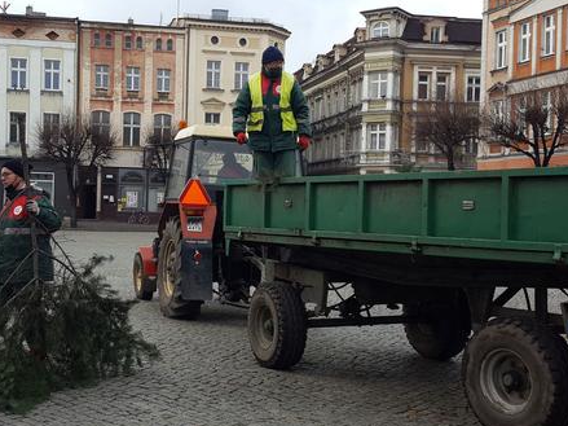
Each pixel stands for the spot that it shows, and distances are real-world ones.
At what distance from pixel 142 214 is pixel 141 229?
6237mm

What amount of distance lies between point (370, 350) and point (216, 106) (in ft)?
143

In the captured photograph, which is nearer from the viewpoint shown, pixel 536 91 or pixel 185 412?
pixel 185 412

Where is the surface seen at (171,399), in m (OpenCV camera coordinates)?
(-0.85, 1.40, 6.12)

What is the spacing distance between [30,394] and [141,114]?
45387mm

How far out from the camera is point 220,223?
9763 mm

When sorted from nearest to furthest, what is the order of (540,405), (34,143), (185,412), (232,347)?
(540,405) → (185,412) → (232,347) → (34,143)

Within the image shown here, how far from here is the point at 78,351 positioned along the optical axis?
21.0 ft

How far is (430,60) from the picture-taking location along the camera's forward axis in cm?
5303

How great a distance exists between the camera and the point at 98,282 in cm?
662

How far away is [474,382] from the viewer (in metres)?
5.30

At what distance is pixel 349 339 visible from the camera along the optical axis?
9193 millimetres

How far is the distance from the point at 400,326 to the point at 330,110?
178 feet

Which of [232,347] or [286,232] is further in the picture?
[232,347]

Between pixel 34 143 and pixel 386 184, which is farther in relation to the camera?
pixel 34 143

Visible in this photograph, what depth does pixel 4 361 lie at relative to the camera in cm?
582

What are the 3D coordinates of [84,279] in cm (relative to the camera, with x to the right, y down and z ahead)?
(-162, 54, 656)

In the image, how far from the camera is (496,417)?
17.0ft

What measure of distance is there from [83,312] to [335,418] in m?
2.16

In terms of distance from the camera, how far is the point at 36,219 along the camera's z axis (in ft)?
21.2

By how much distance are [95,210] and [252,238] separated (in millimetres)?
43627

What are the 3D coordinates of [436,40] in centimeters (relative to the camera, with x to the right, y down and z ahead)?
(1000, -1131, 5425)

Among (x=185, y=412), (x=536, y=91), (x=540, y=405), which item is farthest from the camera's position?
(x=536, y=91)
